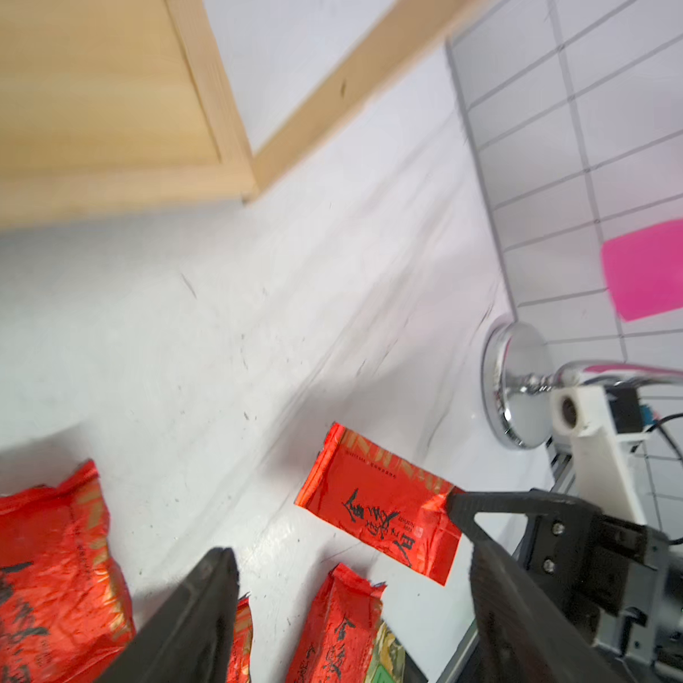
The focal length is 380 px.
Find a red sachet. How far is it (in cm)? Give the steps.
Pixel: (368, 492)
Endpoints: (314, 463), (459, 540)
Span in pixels = √((459 - 314)² + (540 - 463)²) = 164 px
Actual span ≈ 9.6 cm
Depth = focal length · actual span / span in pixels = 380 · 9.6 / 164 = 22.2 cm
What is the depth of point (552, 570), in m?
0.223
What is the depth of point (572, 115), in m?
0.443
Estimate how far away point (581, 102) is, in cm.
43.5
